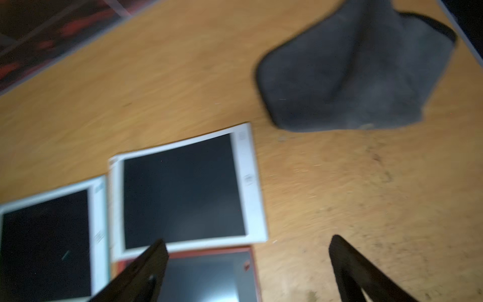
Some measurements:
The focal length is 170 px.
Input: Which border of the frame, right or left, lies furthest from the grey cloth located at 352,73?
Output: Left
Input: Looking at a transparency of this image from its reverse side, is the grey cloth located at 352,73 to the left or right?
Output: Left
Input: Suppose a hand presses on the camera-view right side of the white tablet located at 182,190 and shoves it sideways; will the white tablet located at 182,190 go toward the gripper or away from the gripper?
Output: Away from the gripper
